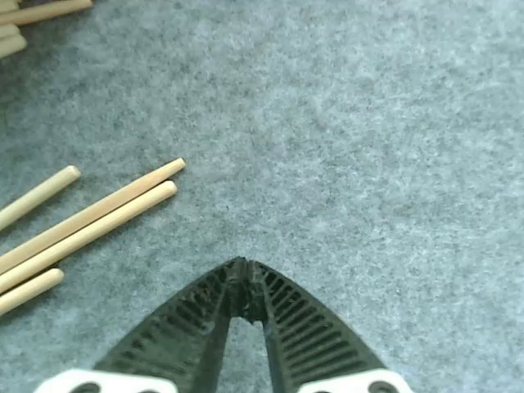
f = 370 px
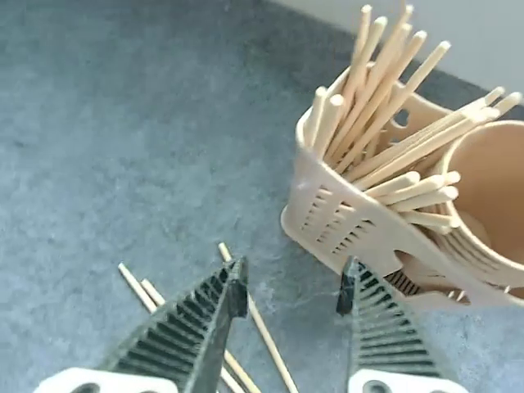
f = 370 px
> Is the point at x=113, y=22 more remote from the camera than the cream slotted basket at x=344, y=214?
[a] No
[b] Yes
b
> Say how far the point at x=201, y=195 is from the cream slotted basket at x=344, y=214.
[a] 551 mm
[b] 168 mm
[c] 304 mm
b
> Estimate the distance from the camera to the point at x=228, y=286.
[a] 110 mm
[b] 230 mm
a
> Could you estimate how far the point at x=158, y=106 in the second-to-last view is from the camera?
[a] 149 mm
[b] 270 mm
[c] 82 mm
a
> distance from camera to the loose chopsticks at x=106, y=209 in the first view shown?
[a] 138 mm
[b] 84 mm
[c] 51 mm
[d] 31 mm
a
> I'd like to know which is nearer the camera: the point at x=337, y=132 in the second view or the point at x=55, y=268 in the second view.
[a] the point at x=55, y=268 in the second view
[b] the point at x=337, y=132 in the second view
b
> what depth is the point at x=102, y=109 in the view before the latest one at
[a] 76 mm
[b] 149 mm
b
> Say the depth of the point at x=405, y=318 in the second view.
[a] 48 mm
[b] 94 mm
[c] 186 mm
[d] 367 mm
b
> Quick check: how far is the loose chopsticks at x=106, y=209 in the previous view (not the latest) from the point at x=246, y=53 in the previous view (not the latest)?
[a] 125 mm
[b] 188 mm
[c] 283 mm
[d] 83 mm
d
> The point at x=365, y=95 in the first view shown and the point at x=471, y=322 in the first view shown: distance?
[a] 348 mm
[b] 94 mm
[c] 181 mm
b
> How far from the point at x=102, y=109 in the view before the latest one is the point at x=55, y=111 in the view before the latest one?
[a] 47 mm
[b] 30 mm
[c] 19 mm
c
